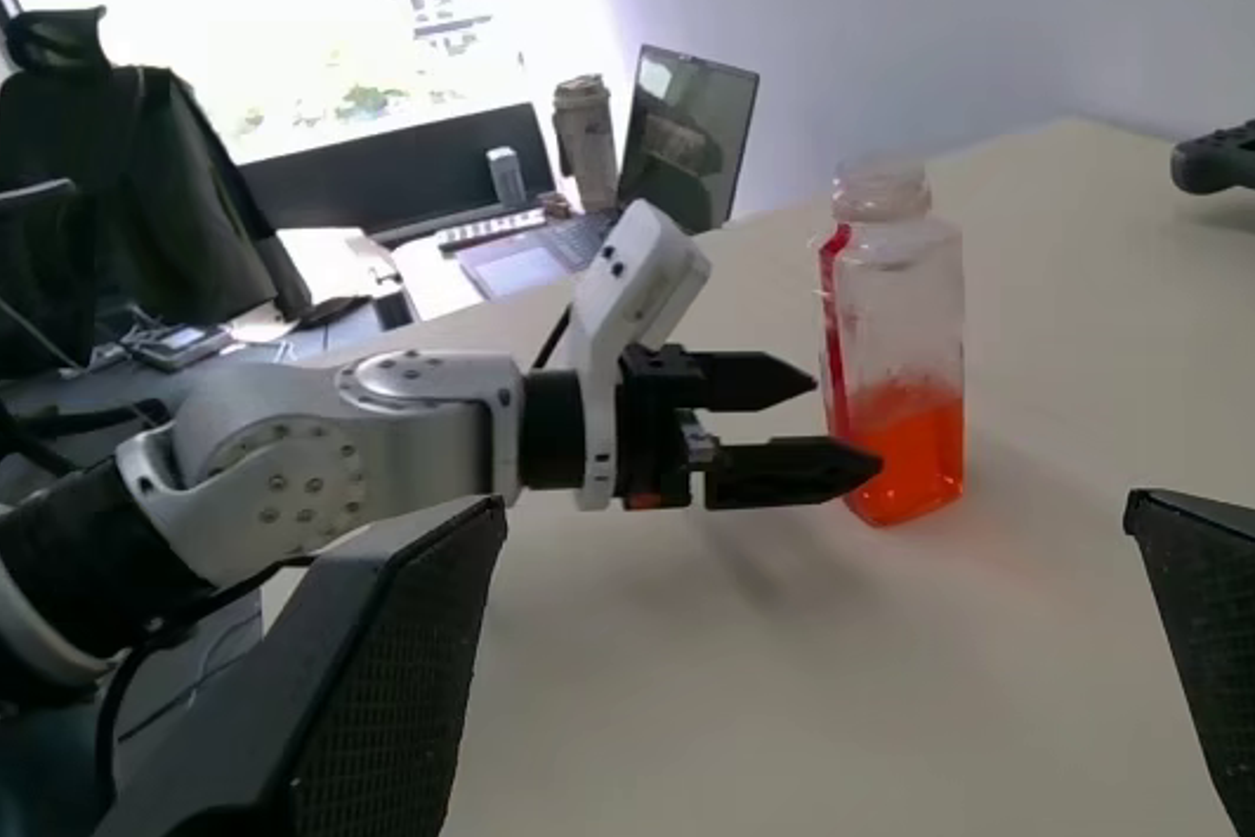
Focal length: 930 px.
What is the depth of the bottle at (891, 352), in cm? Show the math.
True span ≈ 15.9 cm
Edges: (891, 166), (891, 524)
Apparent span = 524 − 166 = 358 px
Depth = focal length × true span ÷ apparent span = 930 × 15.9 ÷ 358 = 41.3 cm
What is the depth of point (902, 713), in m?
0.338
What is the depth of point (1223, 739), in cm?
8.4
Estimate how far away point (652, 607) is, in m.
0.398
